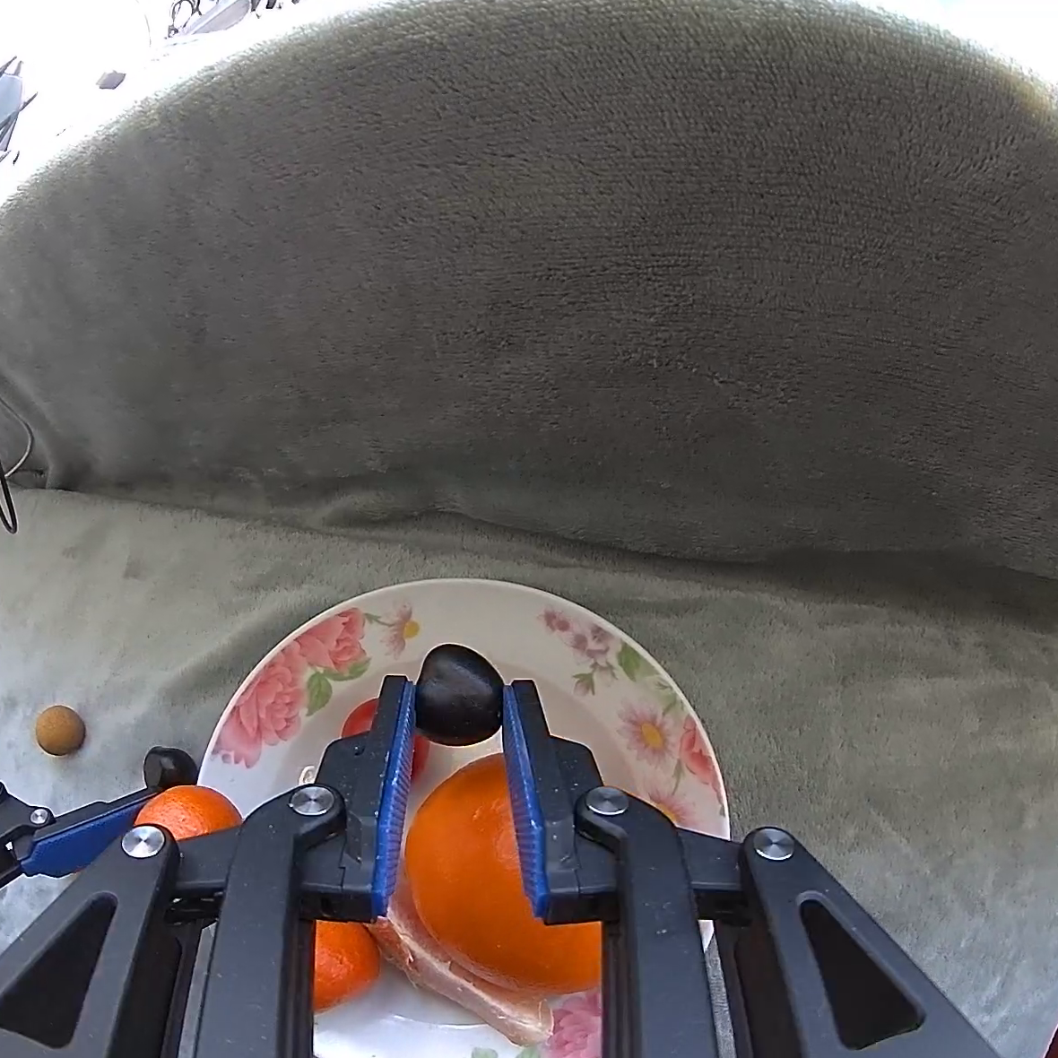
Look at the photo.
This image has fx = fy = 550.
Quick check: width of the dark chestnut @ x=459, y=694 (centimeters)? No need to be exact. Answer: Roughly 2 cm
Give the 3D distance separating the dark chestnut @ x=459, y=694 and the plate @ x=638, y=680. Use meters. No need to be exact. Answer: Roughly 0.07 m
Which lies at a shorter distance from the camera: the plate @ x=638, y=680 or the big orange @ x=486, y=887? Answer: The big orange
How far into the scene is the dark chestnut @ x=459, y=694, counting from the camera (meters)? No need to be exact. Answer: Roughly 0.12 m
